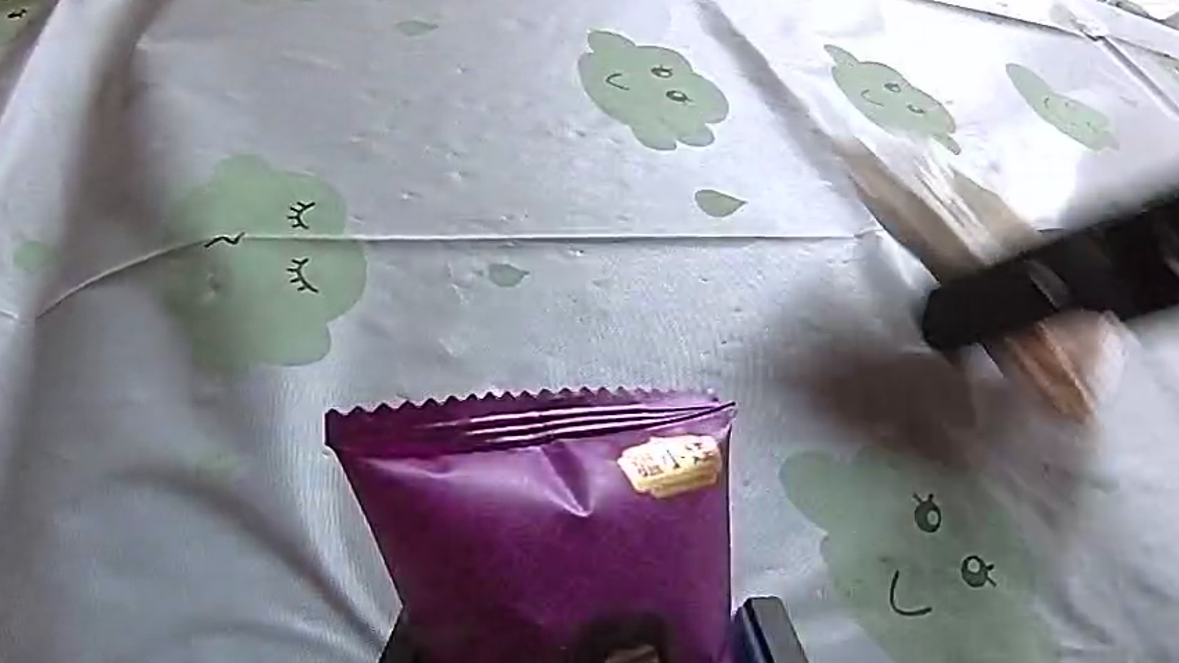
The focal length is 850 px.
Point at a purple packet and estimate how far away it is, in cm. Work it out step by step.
Position in the image: (561, 576)
Edges: (408, 636), (731, 587)
Size in pixels = √((731 - 408)² + (636 - 587)²) = 327 px
Actual size ≈ 3.9 cm
Distance = focal length × actual size / size in pixels = 850 × 3.9 / 327 = 10.1 cm
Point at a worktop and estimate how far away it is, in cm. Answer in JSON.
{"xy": [471, 202], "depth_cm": 19.3}
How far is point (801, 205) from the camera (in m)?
0.22
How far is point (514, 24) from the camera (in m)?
0.26
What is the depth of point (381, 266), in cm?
17.3
